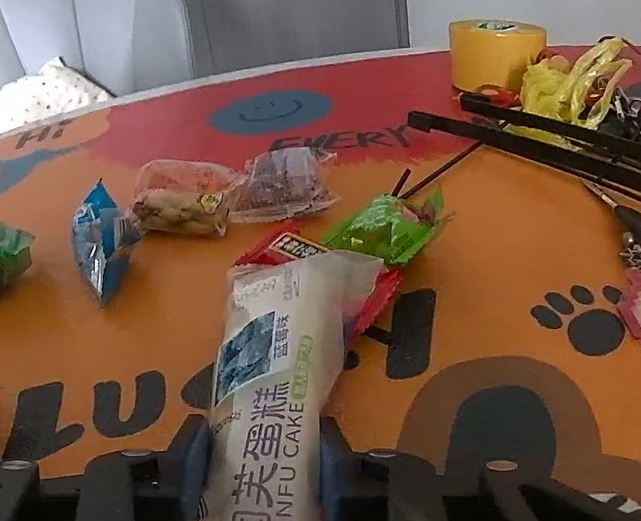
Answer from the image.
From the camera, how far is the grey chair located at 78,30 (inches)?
38.2 in.
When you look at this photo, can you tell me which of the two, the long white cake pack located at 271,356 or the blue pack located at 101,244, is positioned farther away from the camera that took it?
The blue pack.
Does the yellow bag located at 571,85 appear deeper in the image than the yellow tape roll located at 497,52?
No.
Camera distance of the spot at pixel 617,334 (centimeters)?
20.1 cm.
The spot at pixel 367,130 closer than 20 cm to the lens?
No.
